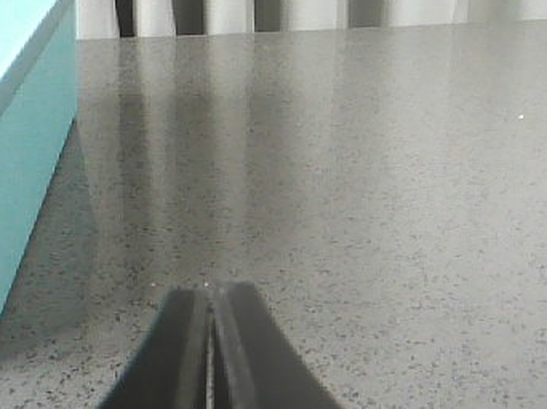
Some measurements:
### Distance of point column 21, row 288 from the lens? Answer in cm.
about 37.1 cm

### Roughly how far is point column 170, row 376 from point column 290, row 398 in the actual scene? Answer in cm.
about 1.4 cm

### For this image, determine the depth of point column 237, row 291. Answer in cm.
about 10.9 cm

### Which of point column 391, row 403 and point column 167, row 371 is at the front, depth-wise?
point column 167, row 371

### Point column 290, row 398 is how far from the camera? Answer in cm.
about 8.3 cm

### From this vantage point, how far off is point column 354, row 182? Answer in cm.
about 46.7 cm

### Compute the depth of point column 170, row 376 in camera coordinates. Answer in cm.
about 8.8 cm

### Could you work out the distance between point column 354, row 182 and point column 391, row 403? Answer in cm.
about 18.8 cm

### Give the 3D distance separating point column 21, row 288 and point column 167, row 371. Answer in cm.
about 30.2 cm

